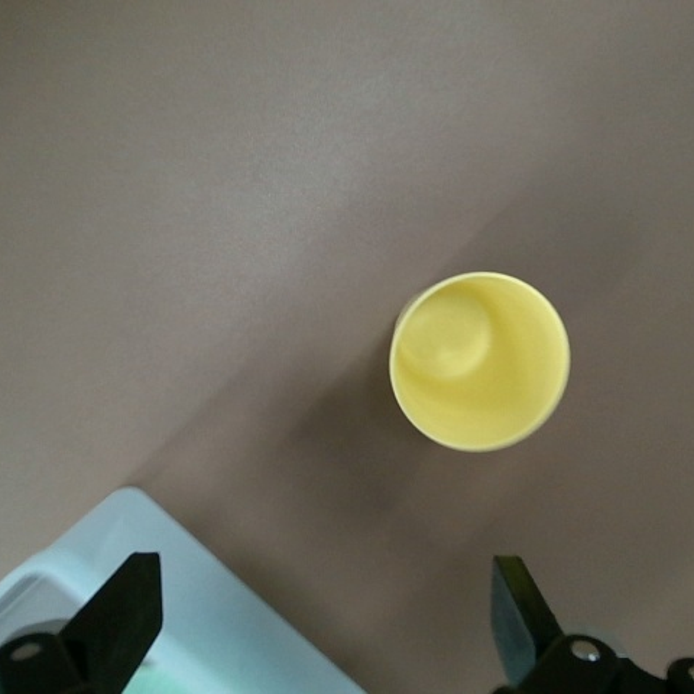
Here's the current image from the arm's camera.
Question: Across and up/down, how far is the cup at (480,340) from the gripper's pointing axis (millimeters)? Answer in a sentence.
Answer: The alignment correction needed for the cup at (480,340) in the gripper frame is 77 mm right and 55 mm up.

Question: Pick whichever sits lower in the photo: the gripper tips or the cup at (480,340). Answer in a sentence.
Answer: In the photo, the gripper tips appear lower than the cup at (480,340).

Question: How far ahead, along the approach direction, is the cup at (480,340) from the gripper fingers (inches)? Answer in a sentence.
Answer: The fingertips would draw even with the cup at (480,340) after a forward move of 6.4 in.

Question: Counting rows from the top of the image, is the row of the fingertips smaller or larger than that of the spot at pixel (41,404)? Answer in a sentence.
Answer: The row number is larger for the fingertips.

